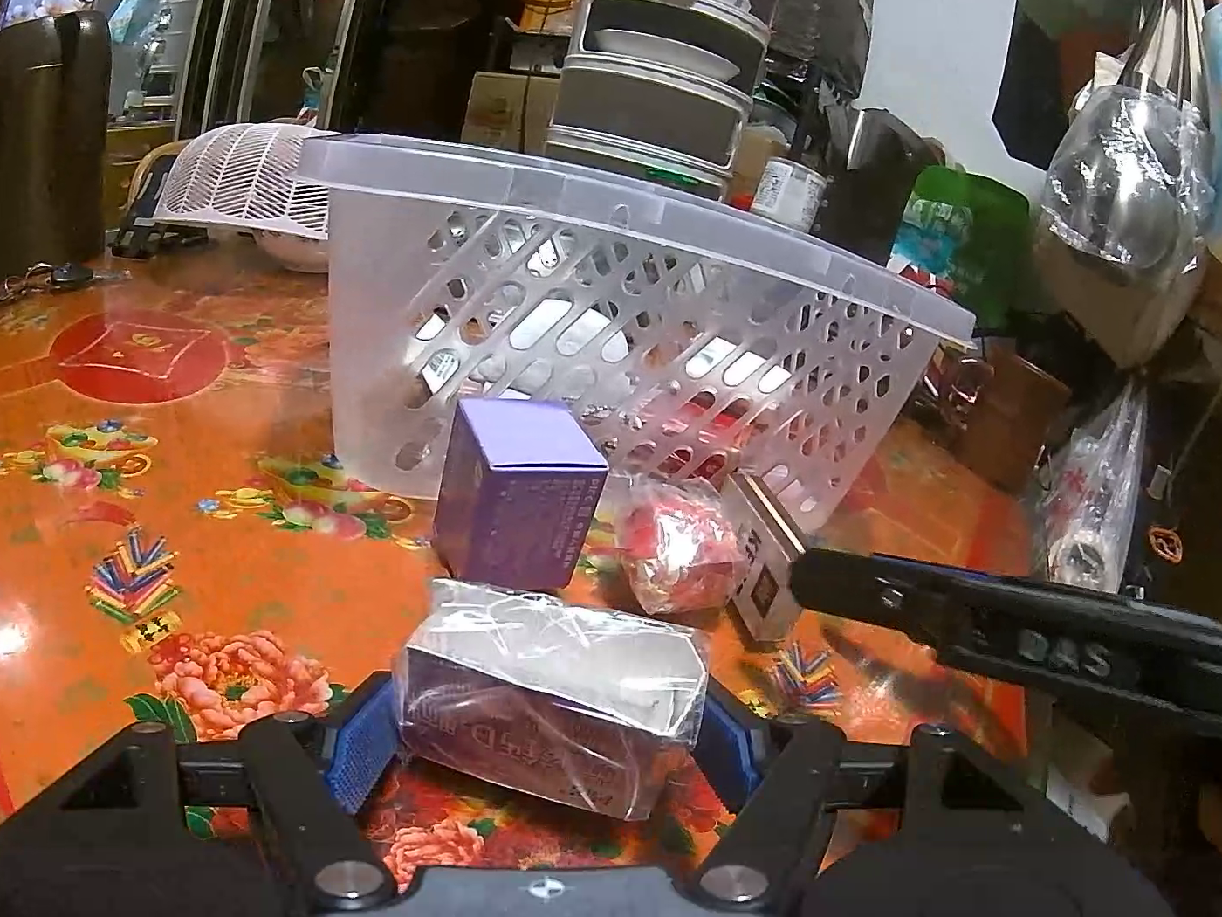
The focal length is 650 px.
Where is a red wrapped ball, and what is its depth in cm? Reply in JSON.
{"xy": [675, 551], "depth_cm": 20.9}
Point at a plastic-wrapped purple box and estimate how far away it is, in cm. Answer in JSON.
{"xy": [554, 705], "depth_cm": 12.4}
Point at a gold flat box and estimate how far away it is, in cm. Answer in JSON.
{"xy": [762, 565], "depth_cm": 21.3}
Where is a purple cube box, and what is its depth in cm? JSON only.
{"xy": [518, 499], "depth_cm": 18.9}
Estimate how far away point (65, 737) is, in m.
0.131
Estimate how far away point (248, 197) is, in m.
0.387
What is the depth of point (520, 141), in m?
1.216
